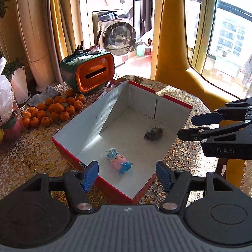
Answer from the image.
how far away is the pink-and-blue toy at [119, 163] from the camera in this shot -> ~326 mm
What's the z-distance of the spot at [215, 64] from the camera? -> ~1776 mm
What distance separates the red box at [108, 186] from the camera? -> ~217 mm
